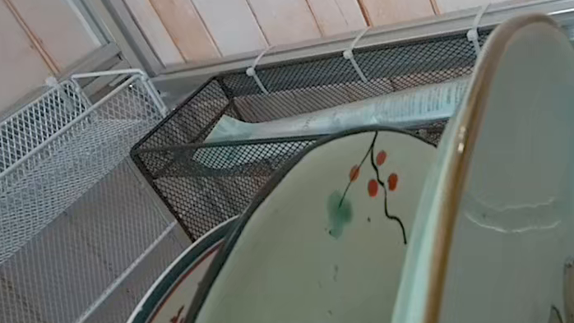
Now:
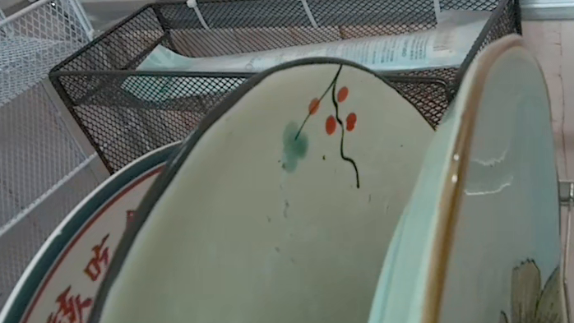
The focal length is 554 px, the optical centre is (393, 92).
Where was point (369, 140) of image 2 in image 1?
[412, 199]
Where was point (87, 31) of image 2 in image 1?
[161, 109]
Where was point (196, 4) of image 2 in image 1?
[254, 72]
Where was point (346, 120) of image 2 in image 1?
[388, 181]
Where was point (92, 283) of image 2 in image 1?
out of view
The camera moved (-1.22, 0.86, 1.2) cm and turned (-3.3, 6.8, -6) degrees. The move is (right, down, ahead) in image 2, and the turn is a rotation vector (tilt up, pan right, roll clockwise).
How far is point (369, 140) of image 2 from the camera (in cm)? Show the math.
Match in image 1: (412, 199)
Lens distortion: small, but non-square pixels can throw off triangulation
Depth ≈ 19.4 cm
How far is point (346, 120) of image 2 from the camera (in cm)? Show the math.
Match in image 1: (388, 181)
Lens distortion: small, but non-square pixels can throw off triangulation
Depth ≈ 18.5 cm
